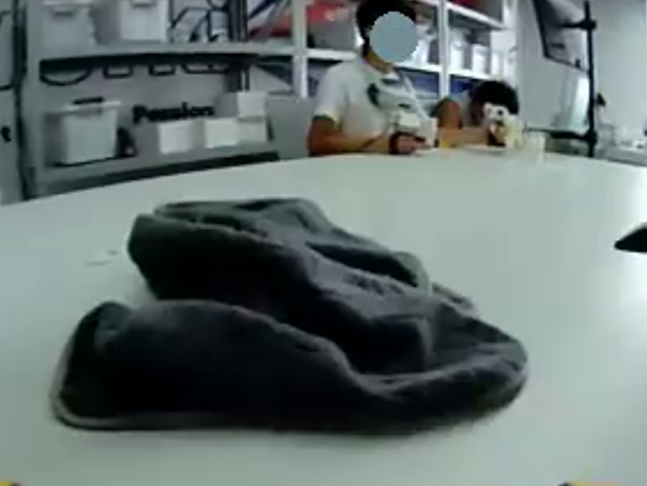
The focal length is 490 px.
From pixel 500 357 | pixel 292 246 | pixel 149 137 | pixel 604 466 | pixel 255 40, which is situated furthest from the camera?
pixel 255 40

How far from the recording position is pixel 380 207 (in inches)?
30.24

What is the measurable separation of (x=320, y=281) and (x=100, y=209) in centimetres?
67.1

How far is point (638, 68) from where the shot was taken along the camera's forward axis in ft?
15.06

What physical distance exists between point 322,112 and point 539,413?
158.2 centimetres

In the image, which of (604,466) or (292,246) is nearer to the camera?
(604,466)

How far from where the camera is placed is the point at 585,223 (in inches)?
26.82

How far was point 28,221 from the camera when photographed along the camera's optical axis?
0.76 meters

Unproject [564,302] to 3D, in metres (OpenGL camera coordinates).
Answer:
(0.216, -0.050, -0.395)

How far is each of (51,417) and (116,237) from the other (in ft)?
1.38

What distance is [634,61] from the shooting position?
4616 millimetres

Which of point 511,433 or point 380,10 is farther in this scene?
point 380,10

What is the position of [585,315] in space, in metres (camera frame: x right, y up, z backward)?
(0.222, -0.059, -0.365)

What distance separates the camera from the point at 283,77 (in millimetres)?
3416

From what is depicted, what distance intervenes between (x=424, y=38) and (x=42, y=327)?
161.97 inches

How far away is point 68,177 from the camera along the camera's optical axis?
6.525ft

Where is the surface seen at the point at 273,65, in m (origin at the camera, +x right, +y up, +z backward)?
(-0.351, 1.274, -3.335)

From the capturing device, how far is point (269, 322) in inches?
10.34

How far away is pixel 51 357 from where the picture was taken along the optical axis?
30.6cm

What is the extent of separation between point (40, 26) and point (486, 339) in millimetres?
2296

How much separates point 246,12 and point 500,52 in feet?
9.71

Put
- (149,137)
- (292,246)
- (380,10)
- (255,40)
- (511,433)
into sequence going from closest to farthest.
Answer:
(511,433), (292,246), (380,10), (149,137), (255,40)

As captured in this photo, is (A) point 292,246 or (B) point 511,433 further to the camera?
(A) point 292,246
